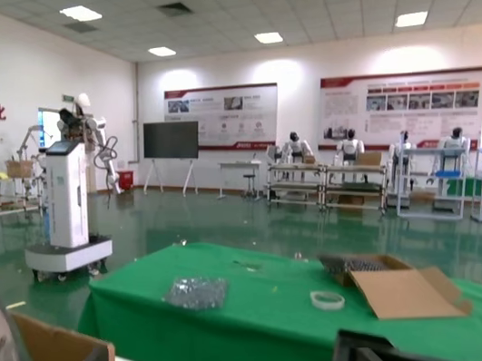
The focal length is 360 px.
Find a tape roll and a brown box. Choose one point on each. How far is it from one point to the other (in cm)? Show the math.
Tape roll: at (324, 300), depth ~ 99.9 cm
Brown box: at (397, 293), depth ~ 99.2 cm
Offset in the image plane ~ 20.4 cm
Depth offset = 99.9 - 99.2 = 0.7 cm
Total distance = sqrt(offset in the image plane**2 + depth offset**2) = sqrt(20.4**2 + 0.7**2) = 20.4 cm
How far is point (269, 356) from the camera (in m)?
0.865
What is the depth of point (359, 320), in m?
0.894
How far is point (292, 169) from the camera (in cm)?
631.6
